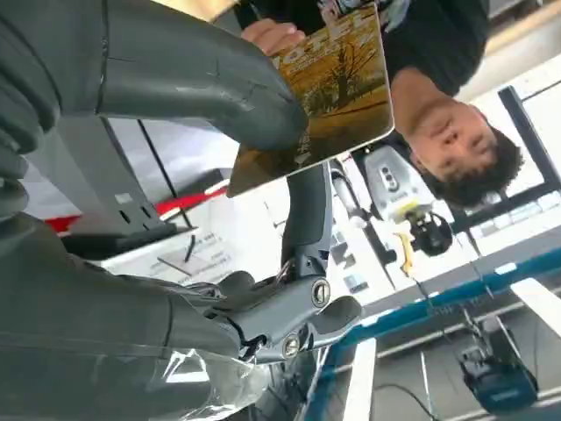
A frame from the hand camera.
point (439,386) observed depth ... 3.2 m
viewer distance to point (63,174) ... 1.1 m
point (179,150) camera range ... 3.7 m
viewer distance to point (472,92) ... 2.6 m
